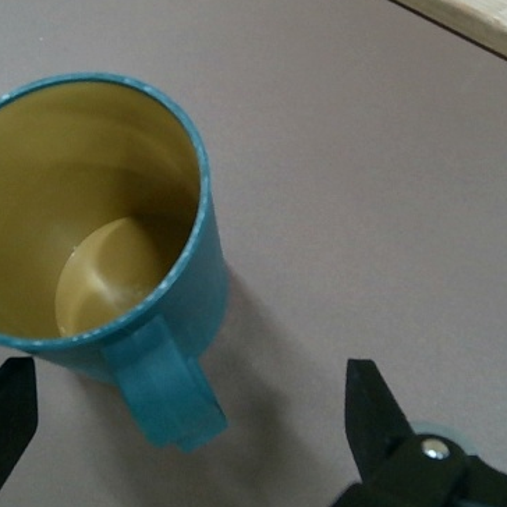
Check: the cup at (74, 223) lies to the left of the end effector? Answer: Yes
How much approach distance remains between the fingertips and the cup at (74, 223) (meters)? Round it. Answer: 0.07 m
